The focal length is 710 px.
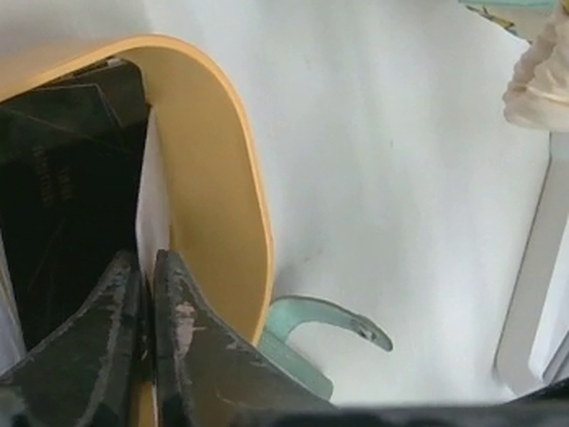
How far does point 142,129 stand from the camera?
0.182 metres

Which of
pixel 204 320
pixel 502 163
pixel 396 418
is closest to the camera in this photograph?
pixel 396 418

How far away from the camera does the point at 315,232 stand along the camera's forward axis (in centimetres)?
29.6

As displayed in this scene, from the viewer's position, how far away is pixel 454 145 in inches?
15.29

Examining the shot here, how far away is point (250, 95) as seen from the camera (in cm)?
25.1

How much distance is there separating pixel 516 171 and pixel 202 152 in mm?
307

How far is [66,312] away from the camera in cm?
16.7

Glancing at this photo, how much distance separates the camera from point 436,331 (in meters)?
0.399

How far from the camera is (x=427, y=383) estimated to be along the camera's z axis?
400 millimetres

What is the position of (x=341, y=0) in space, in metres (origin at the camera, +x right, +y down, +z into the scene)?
(0.022, -0.086, 0.289)

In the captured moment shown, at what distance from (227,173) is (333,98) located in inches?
4.28

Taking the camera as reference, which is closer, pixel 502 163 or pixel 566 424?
pixel 566 424

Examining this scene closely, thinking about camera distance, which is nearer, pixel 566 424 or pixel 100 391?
pixel 566 424

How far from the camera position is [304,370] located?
0.297m

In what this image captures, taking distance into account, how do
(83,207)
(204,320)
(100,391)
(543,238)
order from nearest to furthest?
(100,391) → (204,320) → (83,207) → (543,238)

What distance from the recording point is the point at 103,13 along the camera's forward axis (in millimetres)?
195

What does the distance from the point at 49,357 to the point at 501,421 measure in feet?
0.208

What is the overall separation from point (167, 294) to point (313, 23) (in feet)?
0.622

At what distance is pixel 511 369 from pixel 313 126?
9.94 inches

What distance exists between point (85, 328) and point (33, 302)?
7.1 centimetres

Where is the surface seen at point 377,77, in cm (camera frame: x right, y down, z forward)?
(3.9, -6.0, 31.8)

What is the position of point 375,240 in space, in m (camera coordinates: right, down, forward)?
(0.040, 0.012, 0.335)
